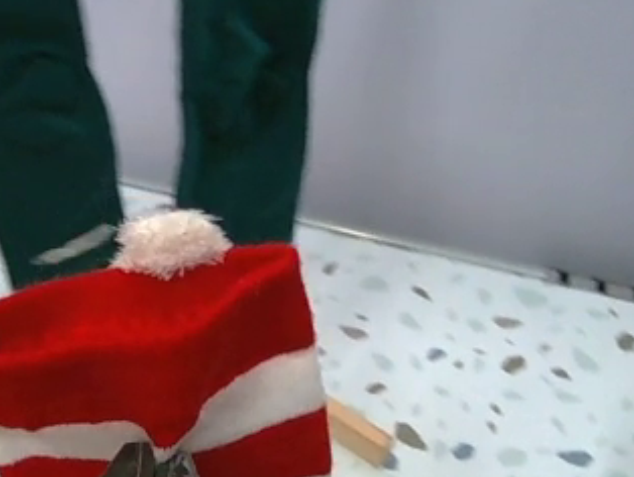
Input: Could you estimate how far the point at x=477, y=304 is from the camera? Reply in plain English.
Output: About 25.5 inches from the camera.
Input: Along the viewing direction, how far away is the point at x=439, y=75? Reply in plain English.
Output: About 25.6 inches from the camera.
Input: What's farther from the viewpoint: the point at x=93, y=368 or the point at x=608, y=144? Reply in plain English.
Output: the point at x=608, y=144
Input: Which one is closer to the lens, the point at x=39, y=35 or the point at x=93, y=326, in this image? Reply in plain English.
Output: The point at x=93, y=326 is closer to the camera.
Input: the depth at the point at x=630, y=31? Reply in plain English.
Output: The depth is 23.4 inches.
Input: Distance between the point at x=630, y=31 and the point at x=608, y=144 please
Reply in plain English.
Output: roughly 3.5 inches
